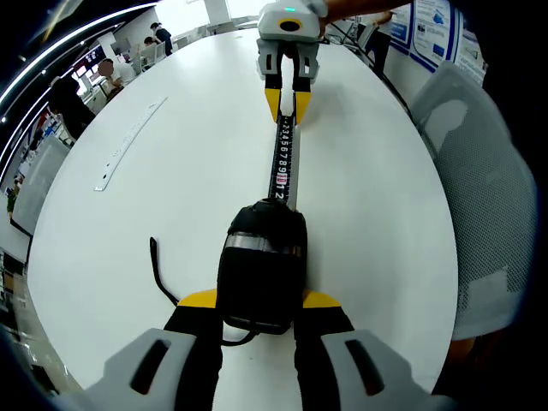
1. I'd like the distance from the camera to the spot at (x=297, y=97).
It's roughly 212 millimetres from the lens.
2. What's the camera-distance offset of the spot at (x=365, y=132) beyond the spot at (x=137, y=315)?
It's 85 millimetres deeper.
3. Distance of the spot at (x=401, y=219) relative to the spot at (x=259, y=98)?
About 317 millimetres apart.
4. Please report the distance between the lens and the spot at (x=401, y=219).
About 172 millimetres from the camera.
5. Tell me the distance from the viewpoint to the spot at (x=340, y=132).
241 millimetres or so.
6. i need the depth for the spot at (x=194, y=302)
I'd say 89 millimetres.
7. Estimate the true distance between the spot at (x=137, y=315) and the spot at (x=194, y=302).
roughly 153 millimetres
